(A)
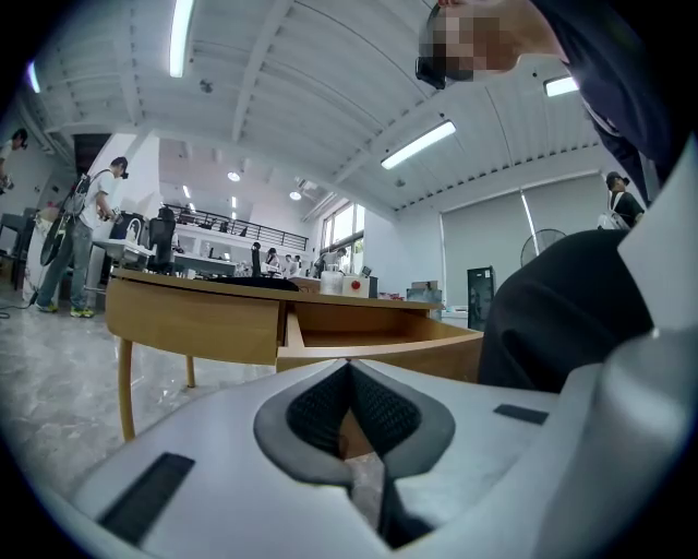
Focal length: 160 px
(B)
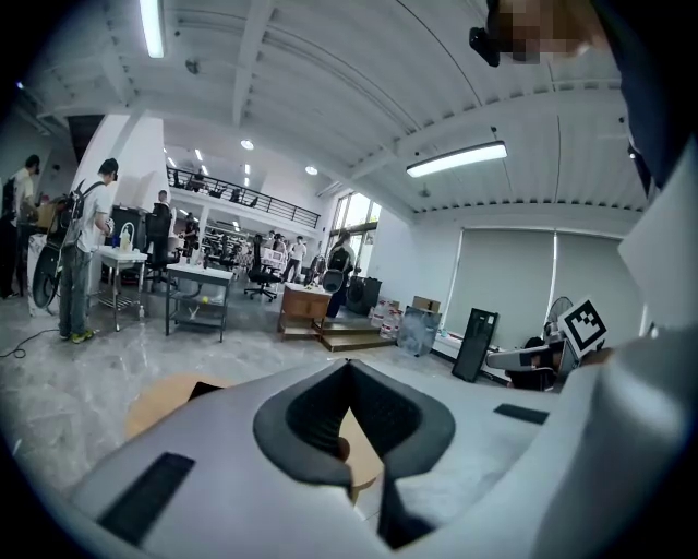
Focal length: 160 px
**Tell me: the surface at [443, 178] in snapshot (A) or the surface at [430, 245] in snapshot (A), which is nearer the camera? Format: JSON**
{"answer": "surface at [443, 178] in snapshot (A)"}

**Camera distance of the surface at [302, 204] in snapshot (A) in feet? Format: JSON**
{"answer_ft": 20.6}

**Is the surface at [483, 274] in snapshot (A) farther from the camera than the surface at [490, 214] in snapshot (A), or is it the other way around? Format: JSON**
{"answer": "surface at [490, 214] in snapshot (A)"}

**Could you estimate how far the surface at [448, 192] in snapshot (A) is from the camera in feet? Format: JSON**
{"answer_ft": 10.0}

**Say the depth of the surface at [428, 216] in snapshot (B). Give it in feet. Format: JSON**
{"answer_ft": 11.4}

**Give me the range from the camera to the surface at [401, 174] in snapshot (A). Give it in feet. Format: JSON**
{"answer_ft": 9.4}

